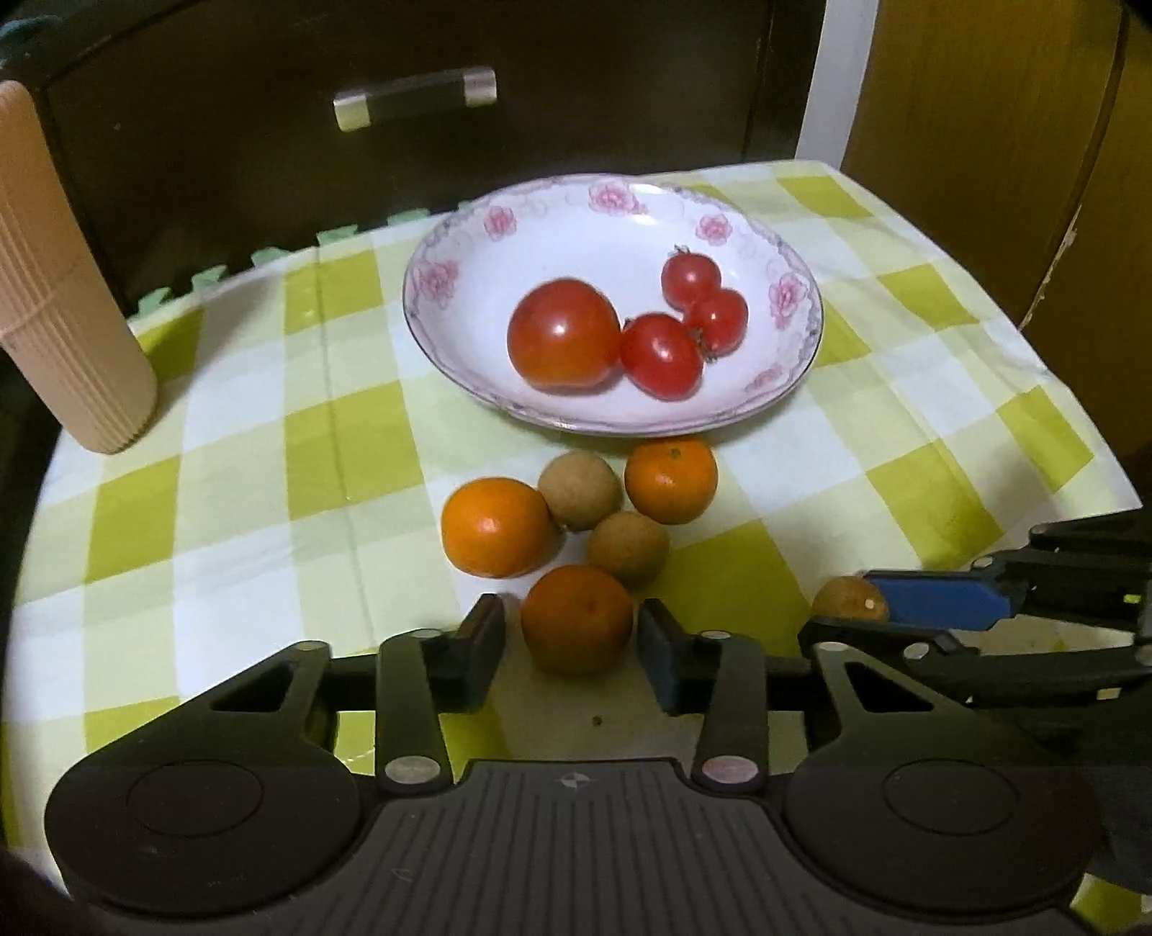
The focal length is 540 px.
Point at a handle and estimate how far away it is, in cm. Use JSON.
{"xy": [450, 89], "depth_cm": 22.3}
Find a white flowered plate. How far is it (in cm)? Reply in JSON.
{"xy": [610, 232], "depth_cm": 26.1}
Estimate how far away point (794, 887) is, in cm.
3.9
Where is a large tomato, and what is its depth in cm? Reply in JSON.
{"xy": [561, 330], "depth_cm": 17.8}
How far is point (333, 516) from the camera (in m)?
0.181
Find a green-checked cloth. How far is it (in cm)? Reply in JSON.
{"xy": [273, 511], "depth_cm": 18.0}
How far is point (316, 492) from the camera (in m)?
0.186
